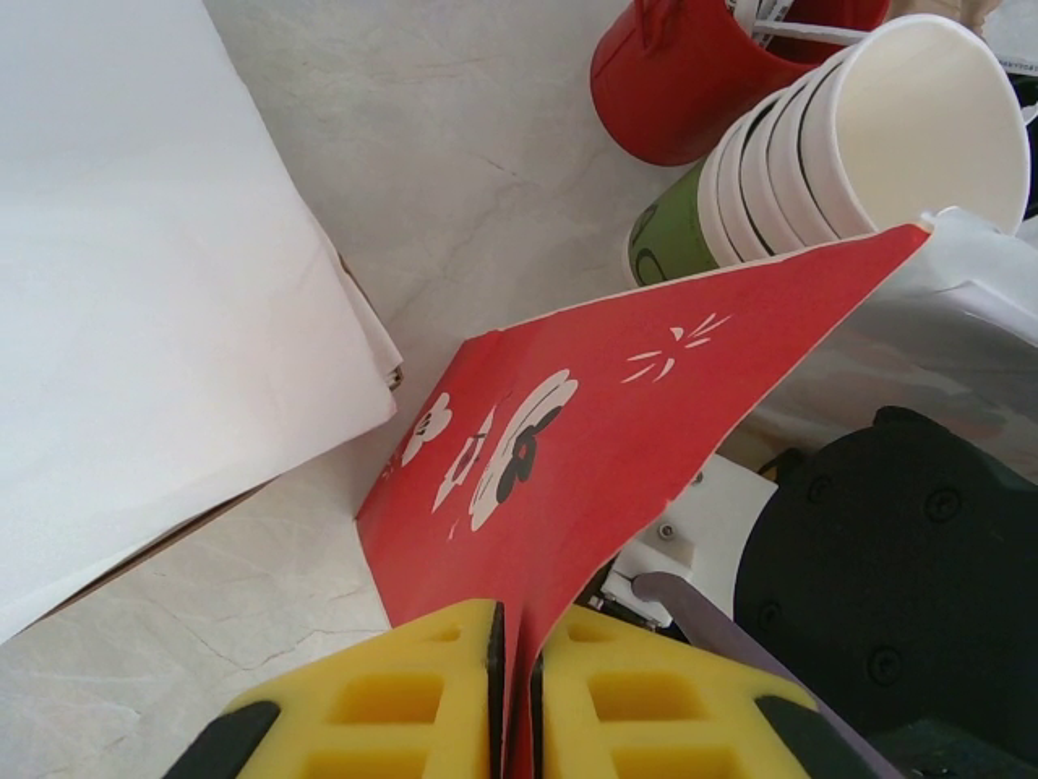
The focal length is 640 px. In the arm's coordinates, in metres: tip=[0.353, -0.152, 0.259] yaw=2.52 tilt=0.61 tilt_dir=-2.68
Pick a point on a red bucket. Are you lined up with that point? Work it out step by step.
Red bucket: pixel (678, 72)
Going straight down, the gripper lands at: (440, 566)
Gap right in the picture ≈ 0.135 m
Gap up in the picture ≈ 0.199 m
Picture right, in the arm's axes = (cos(yaw), sin(yaw)) = (cos(2.52), sin(2.52)) = (-0.813, 0.582)
Picture up, in the arm's axes = (-sin(yaw), cos(yaw)) = (-0.582, -0.813)
Move = gap right × picture right + gap up × picture up = 0.135 × (-0.813, 0.582) + 0.199 × (-0.582, -0.813) = (-0.226, -0.083) m
Target = tip + move = (0.353, -0.152) + (-0.226, -0.083) = (0.127, -0.235) m
Distance to move = √((-0.226)² + (-0.083)²) = 0.241 m
Lined up (within 0.02 m)? 0.241 ≥ 0.02, so no
